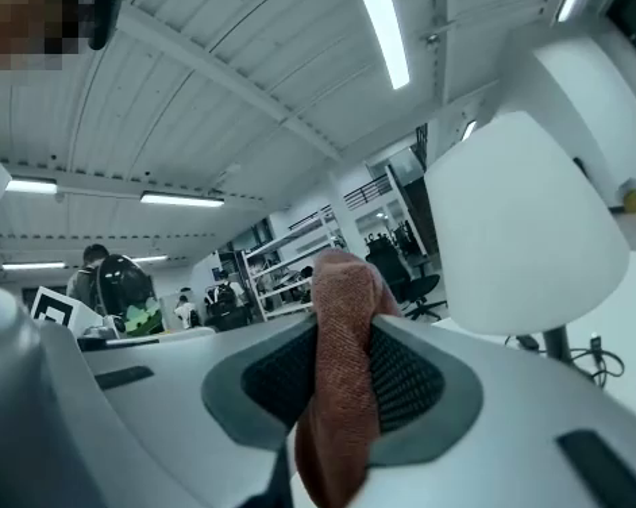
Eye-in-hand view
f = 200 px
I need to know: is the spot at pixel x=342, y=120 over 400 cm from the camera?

No

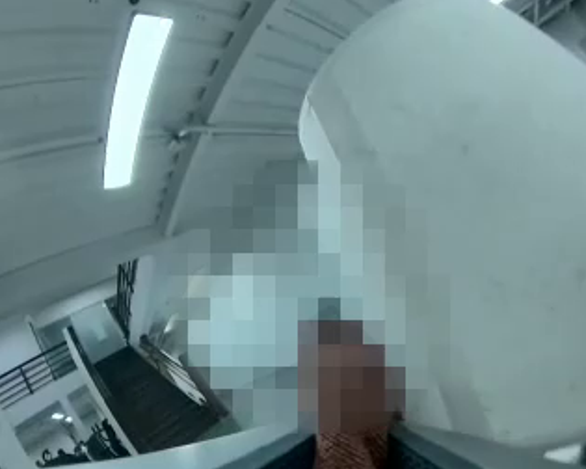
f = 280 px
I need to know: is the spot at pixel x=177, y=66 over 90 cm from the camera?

Yes

